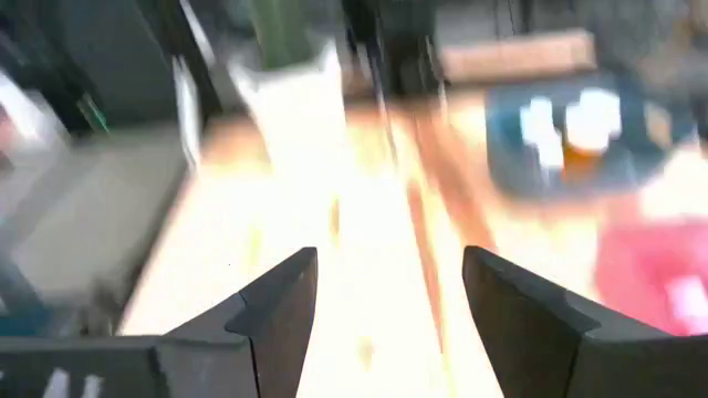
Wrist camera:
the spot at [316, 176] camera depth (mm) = 522
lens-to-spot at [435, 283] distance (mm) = 390
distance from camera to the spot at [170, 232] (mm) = 498
